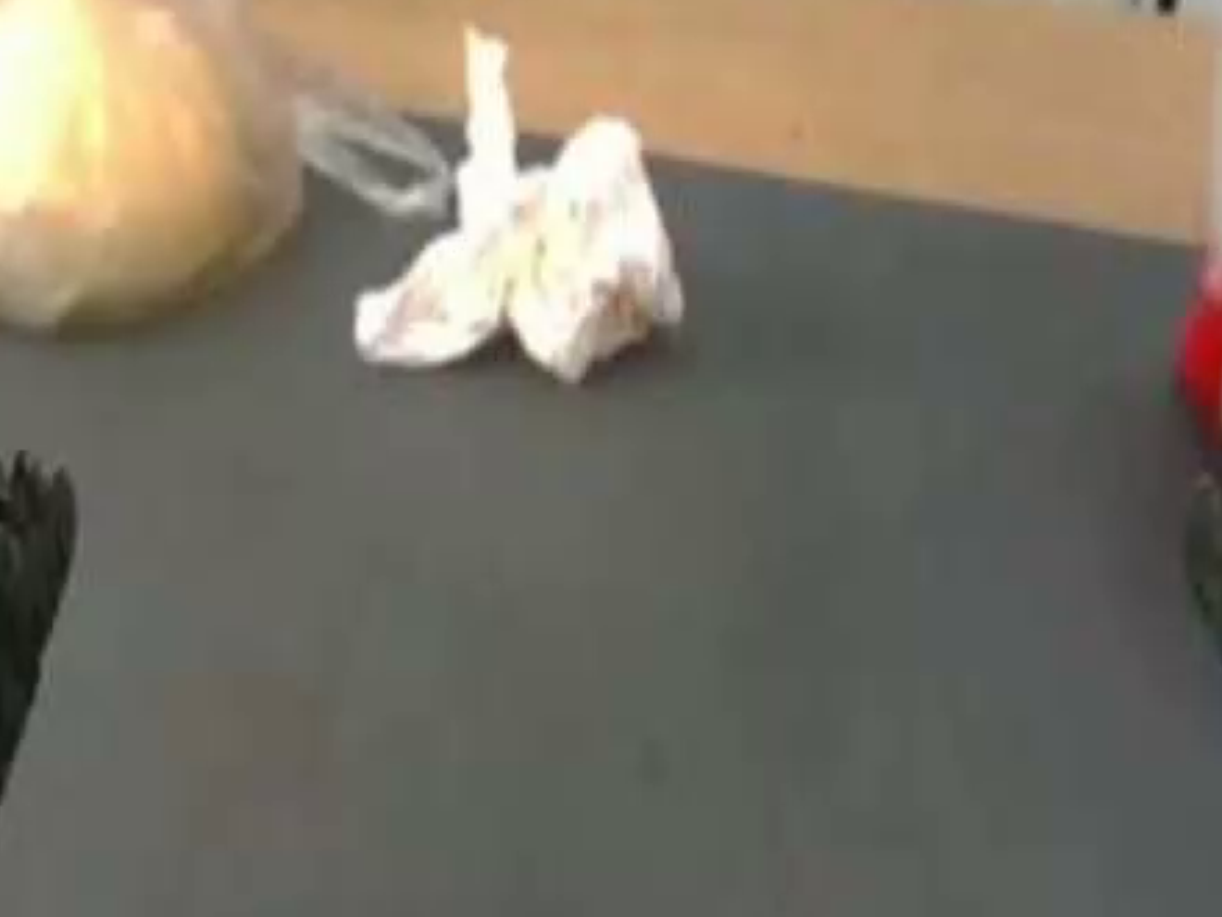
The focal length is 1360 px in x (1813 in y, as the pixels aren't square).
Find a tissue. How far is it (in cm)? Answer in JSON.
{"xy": [526, 254], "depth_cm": 30.2}
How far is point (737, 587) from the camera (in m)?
0.25
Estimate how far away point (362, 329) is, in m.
0.30
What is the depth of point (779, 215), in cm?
37.3
